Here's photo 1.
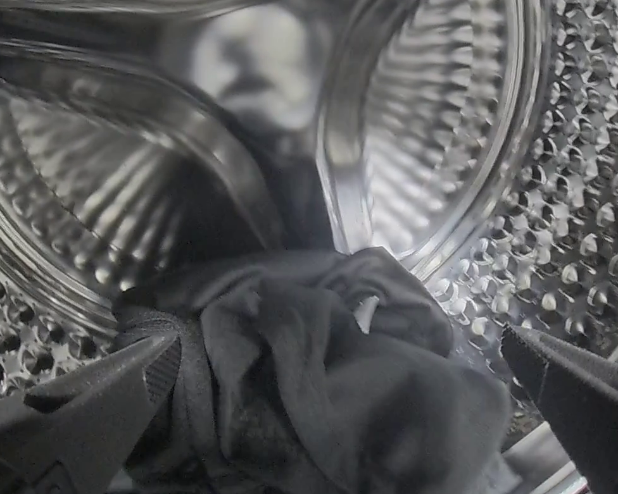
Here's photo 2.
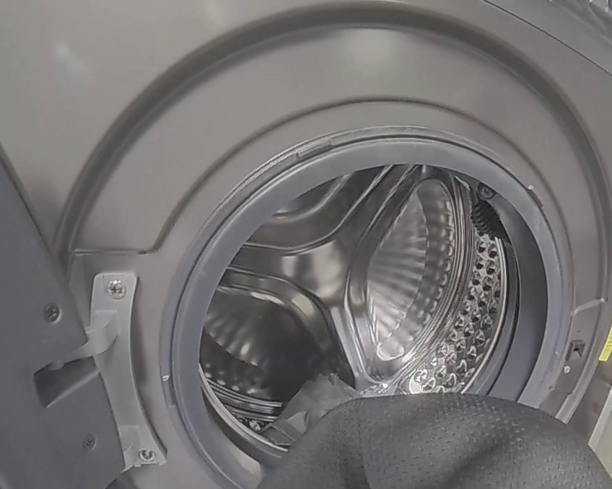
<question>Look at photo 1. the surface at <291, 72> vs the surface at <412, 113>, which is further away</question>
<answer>Of the two, the surface at <291, 72> and the surface at <412, 113>, the farther is the surface at <412, 113>.</answer>
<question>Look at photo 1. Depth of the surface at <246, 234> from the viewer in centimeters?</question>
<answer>The camera's distance to the surface at <246, 234> comes out to 24.8cm.</answer>
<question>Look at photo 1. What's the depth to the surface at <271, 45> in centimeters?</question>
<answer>The camera's distance to the surface at <271, 45> comes out to 16.8cm.</answer>
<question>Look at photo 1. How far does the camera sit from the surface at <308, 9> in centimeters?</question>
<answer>Looking through the camera, the surface at <308, 9> is about 15.9cm away.</answer>
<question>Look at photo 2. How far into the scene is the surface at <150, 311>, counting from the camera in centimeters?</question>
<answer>The depth of the surface at <150, 311> is 21.4cm.</answer>
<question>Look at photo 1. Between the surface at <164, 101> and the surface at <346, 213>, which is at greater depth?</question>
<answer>For the surface at <164, 101> versus the surface at <346, 213>, the deeper object is the surface at <346, 213>.</answer>
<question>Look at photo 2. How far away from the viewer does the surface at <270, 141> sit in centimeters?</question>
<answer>The distance from the camera to the surface at <270, 141> is 21.3cm.</answer>
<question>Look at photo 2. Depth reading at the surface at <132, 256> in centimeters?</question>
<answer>The camera's distance to the surface at <132, 256> comes out to 21.1cm.</answer>
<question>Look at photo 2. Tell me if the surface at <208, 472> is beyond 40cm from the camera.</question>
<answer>No.</answer>
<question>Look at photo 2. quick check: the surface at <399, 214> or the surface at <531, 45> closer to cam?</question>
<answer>Between the surface at <399, 214> and the surface at <531, 45>, the lens is nearest to the surface at <531, 45>.</answer>
